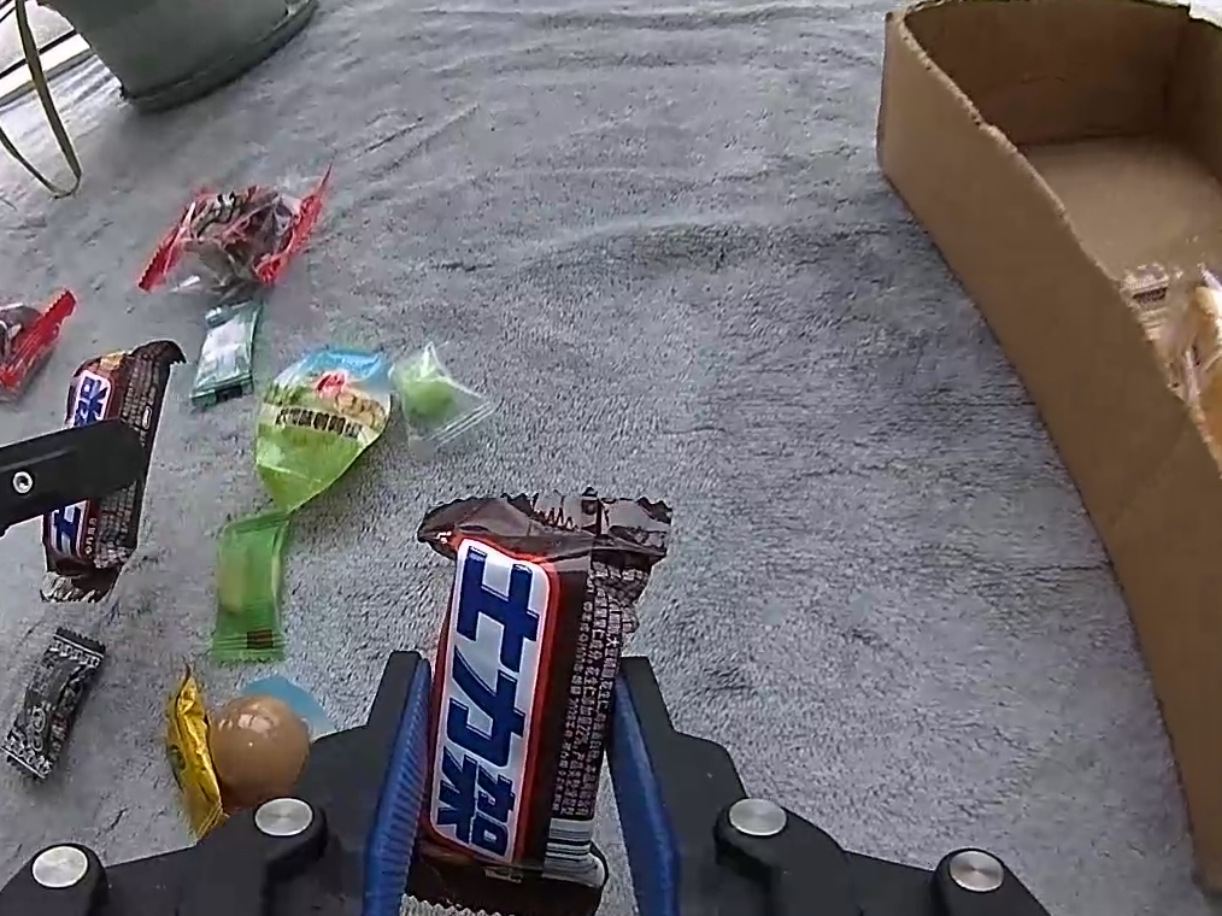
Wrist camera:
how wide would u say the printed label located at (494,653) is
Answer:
1.6 centimetres
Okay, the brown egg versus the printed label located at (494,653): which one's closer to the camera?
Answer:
The printed label is closest.
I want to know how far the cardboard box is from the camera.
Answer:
Around 19.8 centimetres.
